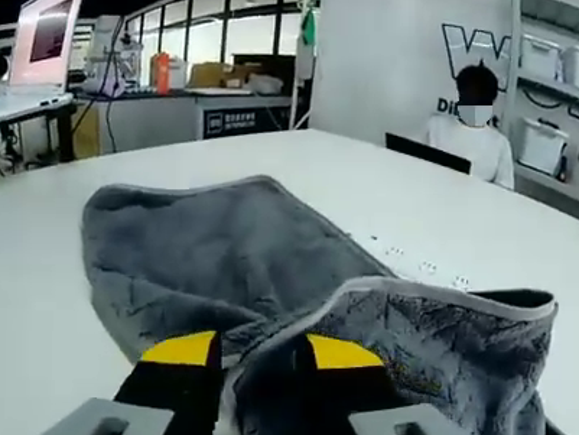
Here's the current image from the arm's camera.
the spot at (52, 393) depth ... 124 mm
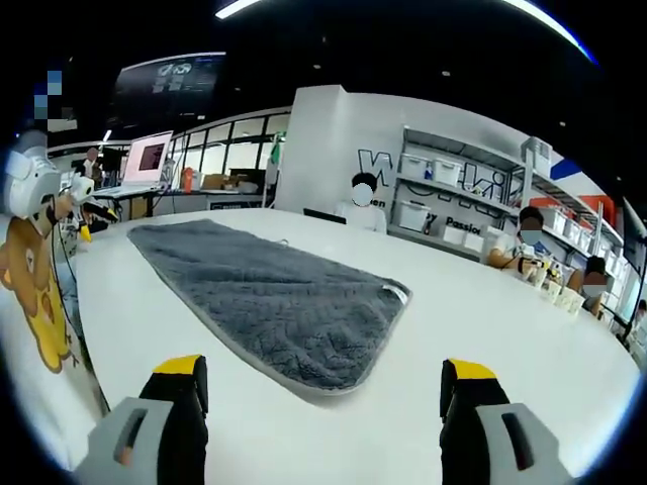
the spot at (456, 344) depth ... 265 mm
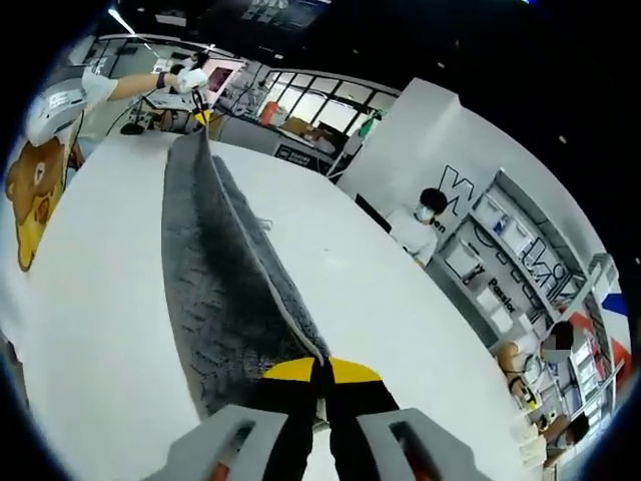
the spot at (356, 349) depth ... 314 mm
